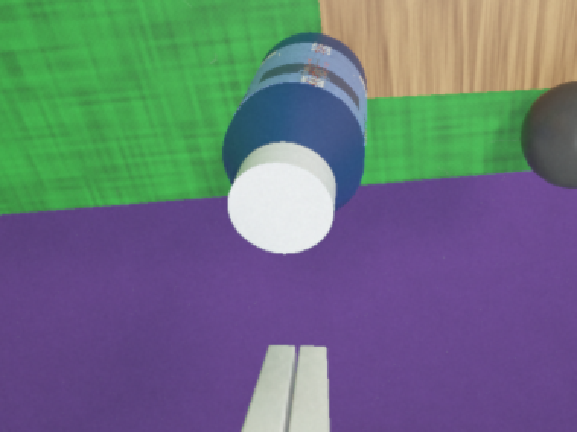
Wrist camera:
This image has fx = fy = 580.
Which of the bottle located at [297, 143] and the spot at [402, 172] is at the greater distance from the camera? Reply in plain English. Ranking the bottle located at [297, 143] and the spot at [402, 172] by depth, the farther comes out as the spot at [402, 172].
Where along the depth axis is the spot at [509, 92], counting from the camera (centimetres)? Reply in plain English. The depth of the spot at [509, 92] is 24.0 centimetres.
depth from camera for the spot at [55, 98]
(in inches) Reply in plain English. From the lens, the spot at [55, 98] is about 10.6 inches away.
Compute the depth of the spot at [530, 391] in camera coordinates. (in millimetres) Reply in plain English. In camera coordinates, the spot at [530, 391] has a depth of 1479 millimetres.
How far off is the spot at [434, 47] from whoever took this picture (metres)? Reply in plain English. The depth of the spot at [434, 47] is 0.234 metres.
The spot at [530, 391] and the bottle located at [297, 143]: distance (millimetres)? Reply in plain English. The estimated distance from the bottle located at [297, 143] to the spot at [530, 391] is 1539 millimetres.
